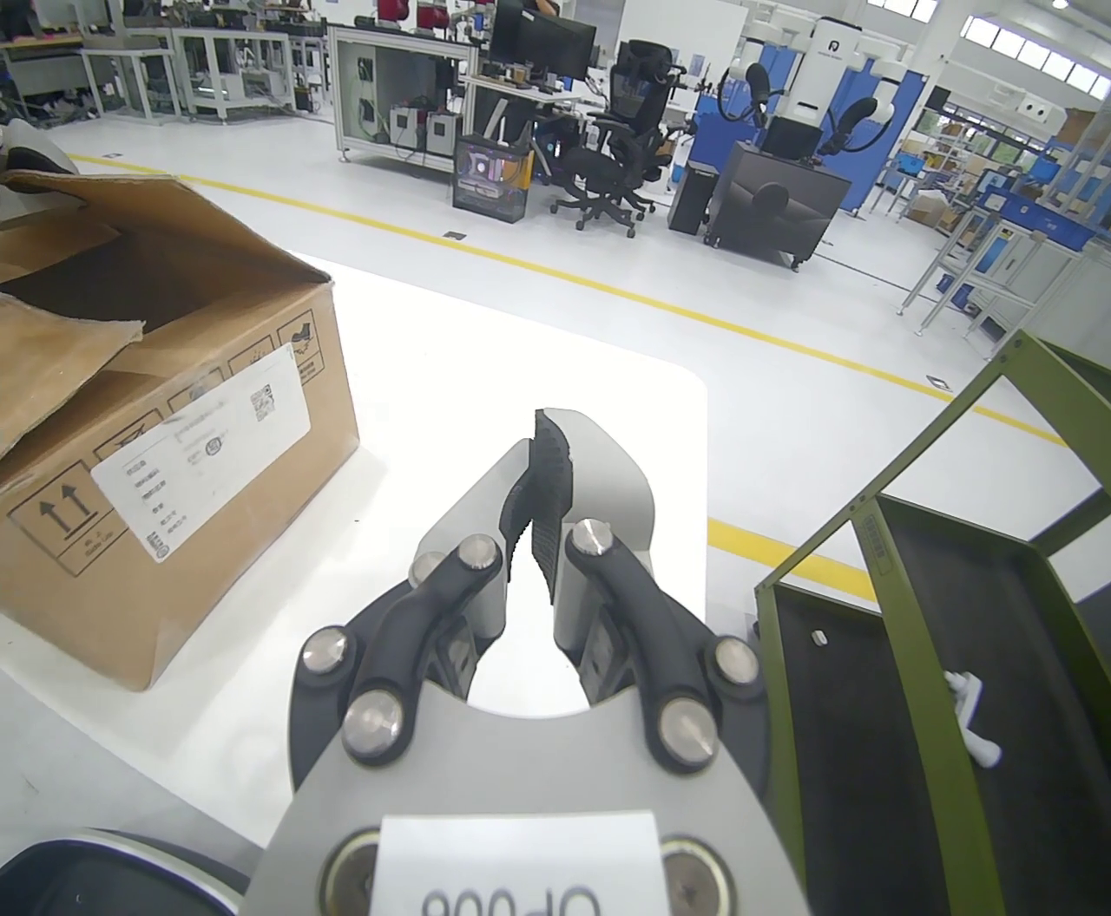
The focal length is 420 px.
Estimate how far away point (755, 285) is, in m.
2.847
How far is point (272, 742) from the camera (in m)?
0.232
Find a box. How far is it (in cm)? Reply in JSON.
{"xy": [174, 415], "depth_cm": 21.2}
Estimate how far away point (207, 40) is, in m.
3.232
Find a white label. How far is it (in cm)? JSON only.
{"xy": [200, 441], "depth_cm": 23.1}
